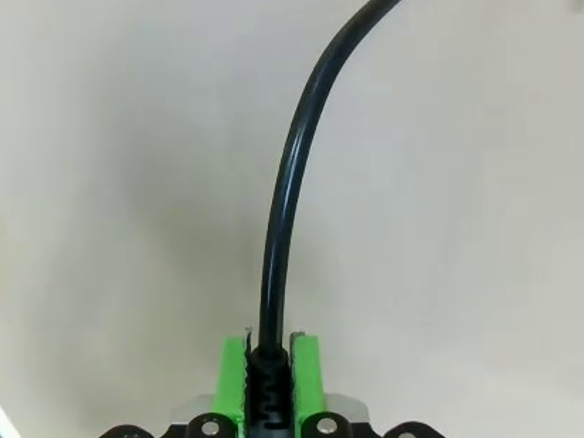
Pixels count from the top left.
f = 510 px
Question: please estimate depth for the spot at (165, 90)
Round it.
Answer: 20cm, roughly.

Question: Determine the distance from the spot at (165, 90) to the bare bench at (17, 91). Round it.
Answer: Approximately 6cm.

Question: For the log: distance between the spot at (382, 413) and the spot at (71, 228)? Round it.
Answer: My estimate is 17cm.

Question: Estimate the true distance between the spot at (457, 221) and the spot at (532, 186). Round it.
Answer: It comes to 5cm.

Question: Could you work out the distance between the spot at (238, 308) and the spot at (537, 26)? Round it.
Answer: About 20cm.

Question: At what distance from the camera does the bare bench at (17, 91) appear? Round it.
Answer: Around 19cm.

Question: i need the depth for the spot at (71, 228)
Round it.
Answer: The depth is 20cm.

